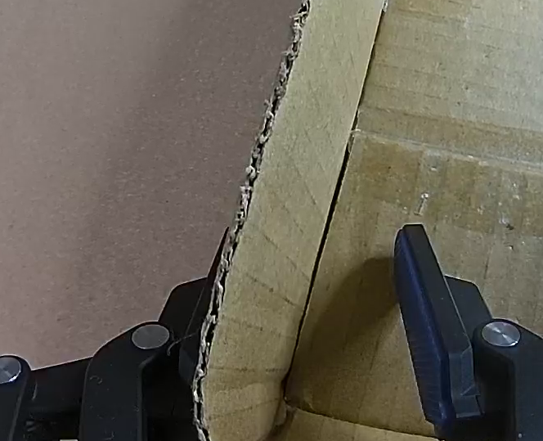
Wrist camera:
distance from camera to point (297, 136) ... 10 centimeters.
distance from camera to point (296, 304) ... 12 centimeters.
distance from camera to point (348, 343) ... 13 centimeters.
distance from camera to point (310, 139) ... 10 centimeters.
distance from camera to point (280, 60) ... 16 centimeters.
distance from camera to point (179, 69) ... 16 centimeters.
